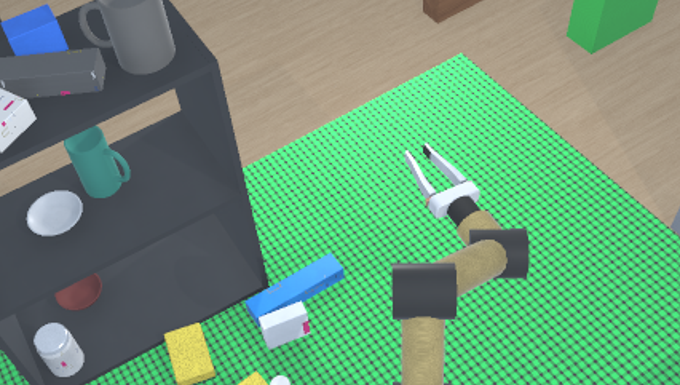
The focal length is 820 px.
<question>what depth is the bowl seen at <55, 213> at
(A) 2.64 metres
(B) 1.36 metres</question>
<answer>(B) 1.36 metres</answer>
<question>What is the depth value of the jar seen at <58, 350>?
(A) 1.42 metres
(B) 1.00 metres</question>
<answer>(A) 1.42 metres</answer>
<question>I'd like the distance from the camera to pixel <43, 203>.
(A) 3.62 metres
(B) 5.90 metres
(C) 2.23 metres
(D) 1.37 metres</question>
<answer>(D) 1.37 metres</answer>
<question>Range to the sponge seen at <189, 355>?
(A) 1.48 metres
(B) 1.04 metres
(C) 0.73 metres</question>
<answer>(A) 1.48 metres</answer>
